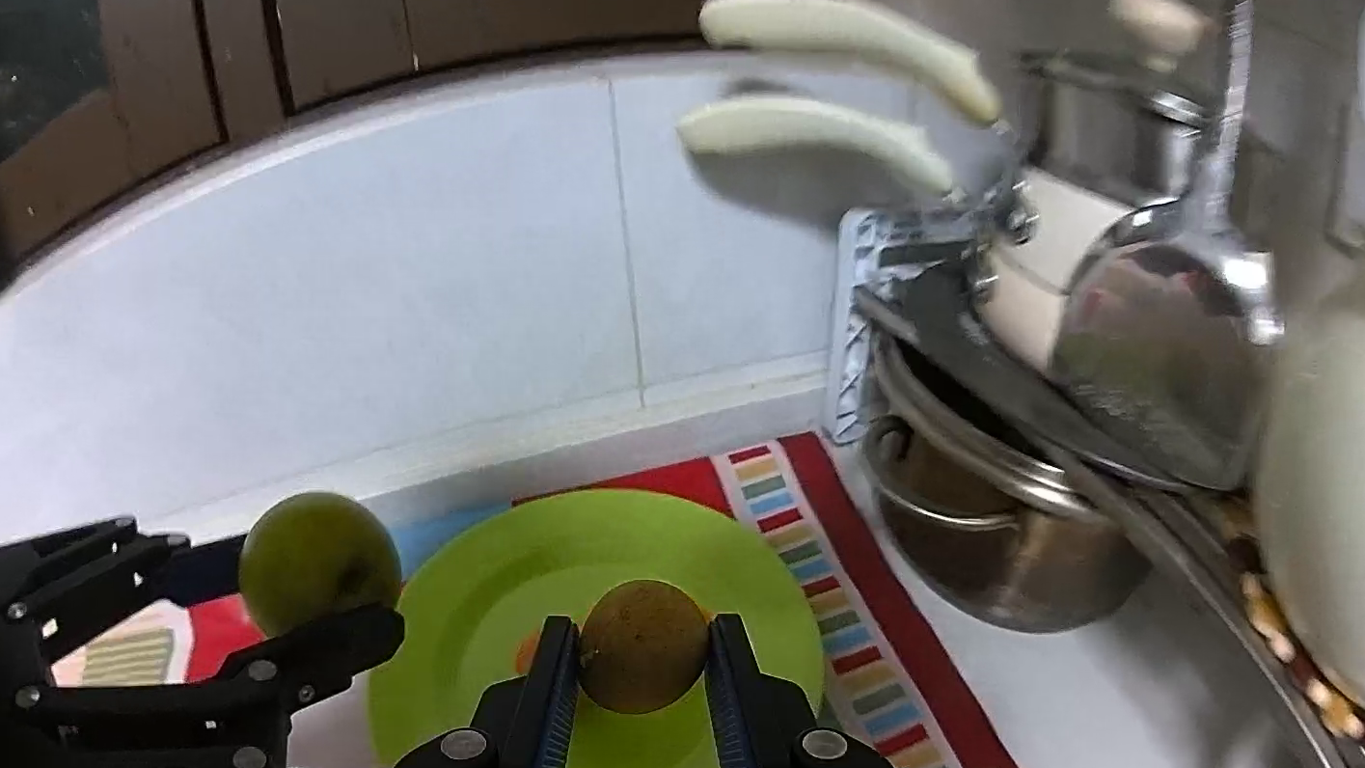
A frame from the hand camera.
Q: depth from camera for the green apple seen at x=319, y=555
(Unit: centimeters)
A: It's 14.3 cm away.
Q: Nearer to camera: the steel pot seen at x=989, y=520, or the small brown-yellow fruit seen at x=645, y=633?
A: The small brown-yellow fruit, it seems.
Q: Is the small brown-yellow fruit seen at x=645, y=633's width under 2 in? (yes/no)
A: yes
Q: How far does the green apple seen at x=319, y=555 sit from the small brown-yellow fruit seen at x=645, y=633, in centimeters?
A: ~9.7 cm
